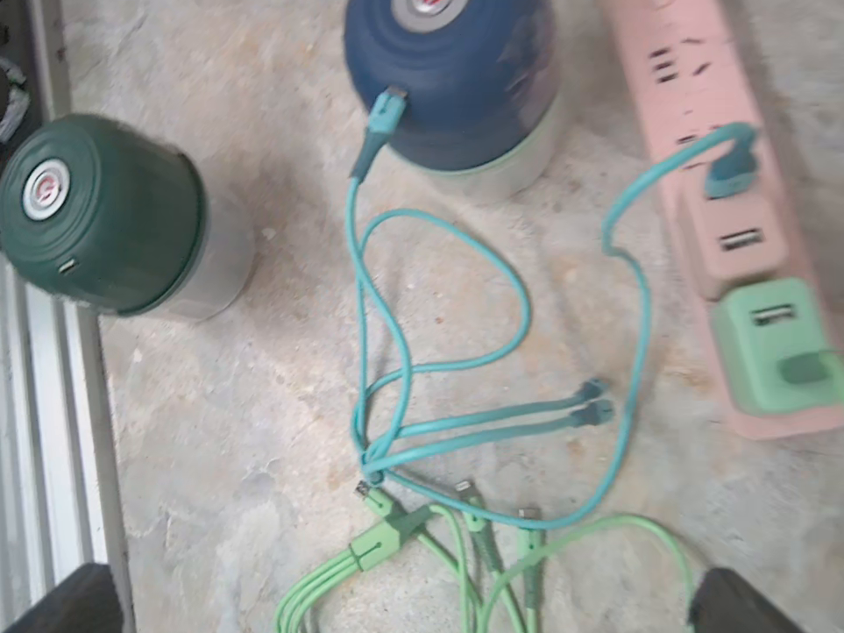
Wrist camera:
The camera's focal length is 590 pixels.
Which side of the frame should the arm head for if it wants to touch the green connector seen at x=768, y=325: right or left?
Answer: right
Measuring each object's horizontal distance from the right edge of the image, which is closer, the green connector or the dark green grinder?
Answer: the green connector
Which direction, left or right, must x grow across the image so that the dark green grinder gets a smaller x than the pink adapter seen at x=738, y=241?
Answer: right
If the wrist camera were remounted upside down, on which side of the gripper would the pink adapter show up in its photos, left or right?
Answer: left
